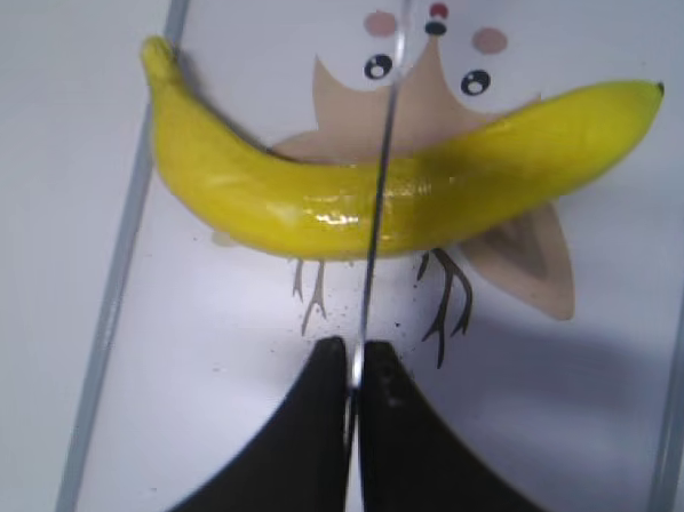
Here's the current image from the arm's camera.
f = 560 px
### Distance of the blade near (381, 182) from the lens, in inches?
7.1 inches.

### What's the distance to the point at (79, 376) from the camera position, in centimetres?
22.7 centimetres.

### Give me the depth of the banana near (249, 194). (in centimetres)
18.6 centimetres.

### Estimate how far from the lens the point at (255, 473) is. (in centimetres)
7.2 centimetres.

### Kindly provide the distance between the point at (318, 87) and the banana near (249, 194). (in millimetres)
60 millimetres.

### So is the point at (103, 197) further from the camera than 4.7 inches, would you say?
Yep.

